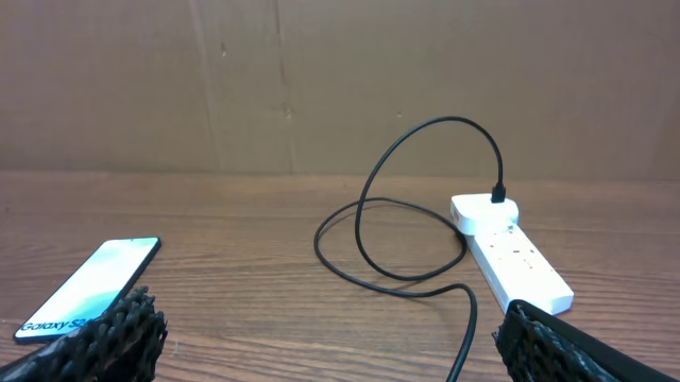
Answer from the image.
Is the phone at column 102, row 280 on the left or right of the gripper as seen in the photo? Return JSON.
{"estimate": "left"}
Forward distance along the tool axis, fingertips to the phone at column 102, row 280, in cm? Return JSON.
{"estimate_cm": 22.9}
